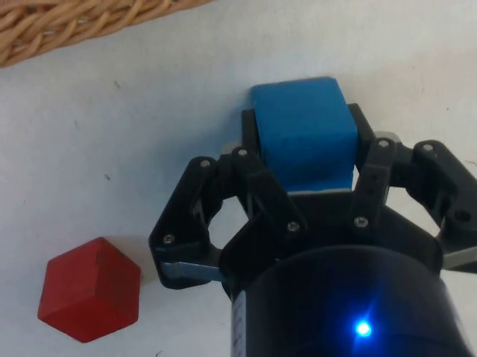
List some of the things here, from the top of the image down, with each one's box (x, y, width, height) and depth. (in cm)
- wicker basket: [0, 0, 212, 67], 15.9 cm
- red cube: [38, 237, 103, 106], 29.9 cm

